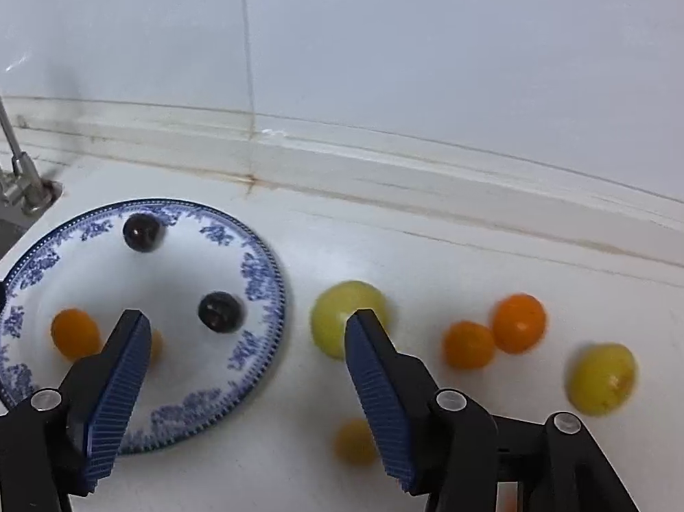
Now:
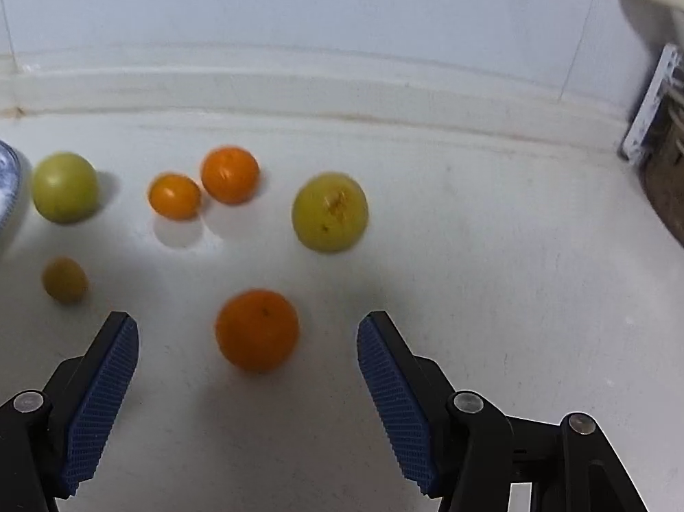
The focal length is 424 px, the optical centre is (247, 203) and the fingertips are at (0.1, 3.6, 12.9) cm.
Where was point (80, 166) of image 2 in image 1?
[371, 298]
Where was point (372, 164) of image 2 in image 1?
[616, 307]
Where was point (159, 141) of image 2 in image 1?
[428, 254]
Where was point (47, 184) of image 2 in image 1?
[335, 319]
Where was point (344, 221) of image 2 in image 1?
[620, 398]
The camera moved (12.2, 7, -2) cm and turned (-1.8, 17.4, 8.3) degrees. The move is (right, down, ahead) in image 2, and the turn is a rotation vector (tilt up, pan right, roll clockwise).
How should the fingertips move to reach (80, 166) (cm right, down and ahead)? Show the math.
In image 1: (371, 298)
Lens distortion: too large to triangulate
Estimated depth ~ 26.8 cm
Right of the camera ~ -11.2 cm
Down from the camera ~ -2.5 cm
Offset = (right, down, depth) - fingertips = (-11.2, -2.5, 26.8) - (0.1, 3.6, 12.9) = (-11.3, -6.1, 13.9) cm
Between the fingers? no
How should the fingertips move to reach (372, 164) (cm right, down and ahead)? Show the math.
In image 1: (616, 307)
Lens distortion: too large to triangulate
Estimated depth ~ 34.0 cm
Right of the camera ~ 10.4 cm
Down from the camera ~ -3.3 cm
Offset = (right, down, depth) - fingertips = (10.4, -3.3, 34.0) - (0.1, 3.6, 12.9) = (10.3, -6.9, 21.1) cm
Between the fingers? no
